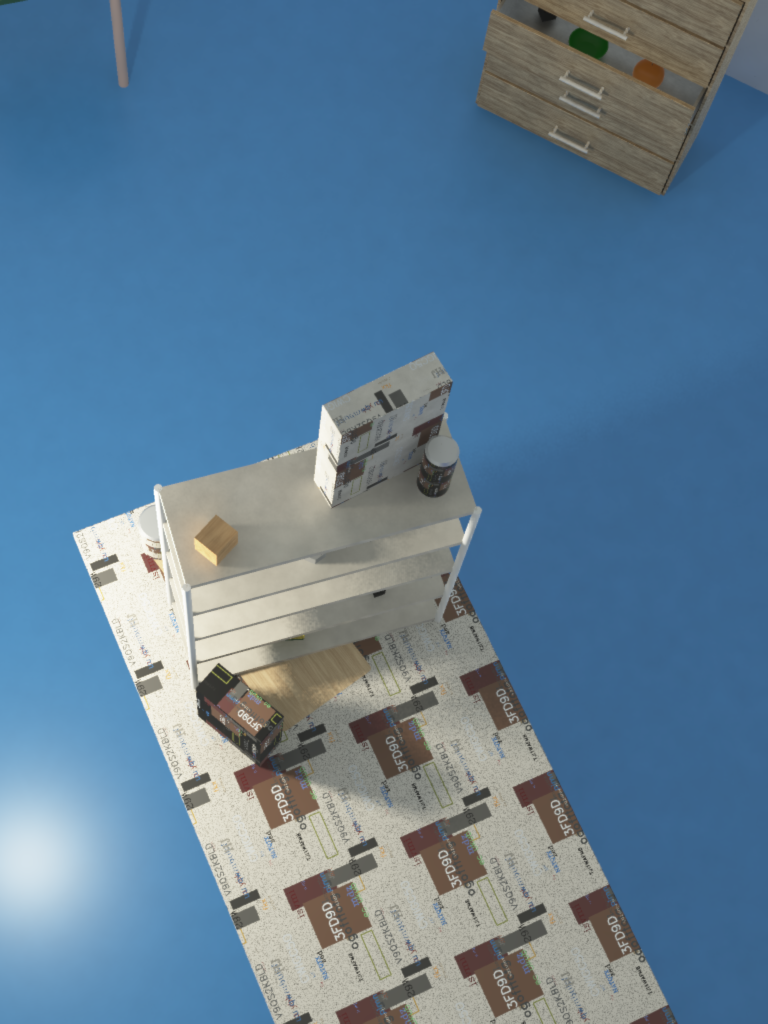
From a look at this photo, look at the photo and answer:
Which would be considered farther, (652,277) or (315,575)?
(652,277)

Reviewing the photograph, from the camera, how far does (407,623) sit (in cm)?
311.6

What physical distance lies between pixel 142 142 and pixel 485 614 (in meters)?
1.61

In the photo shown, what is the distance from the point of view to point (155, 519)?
9.997 feet

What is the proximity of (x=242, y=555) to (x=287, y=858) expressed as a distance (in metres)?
0.68

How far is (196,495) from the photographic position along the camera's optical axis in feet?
8.48

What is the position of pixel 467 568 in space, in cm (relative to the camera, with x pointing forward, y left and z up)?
(409.4, -20.8, -14.1)

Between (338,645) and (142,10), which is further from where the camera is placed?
(142,10)

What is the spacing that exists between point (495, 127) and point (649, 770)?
1841mm

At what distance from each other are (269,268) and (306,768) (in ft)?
5.78

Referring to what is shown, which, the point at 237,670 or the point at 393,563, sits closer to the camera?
the point at 393,563

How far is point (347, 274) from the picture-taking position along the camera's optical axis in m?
4.37

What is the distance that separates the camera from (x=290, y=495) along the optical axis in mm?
2598

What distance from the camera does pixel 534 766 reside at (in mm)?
3047

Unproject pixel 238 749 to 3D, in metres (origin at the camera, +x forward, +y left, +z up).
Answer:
(3.011, 0.267, -0.435)

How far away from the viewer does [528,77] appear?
4.39m

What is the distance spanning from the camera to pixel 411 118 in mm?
4574
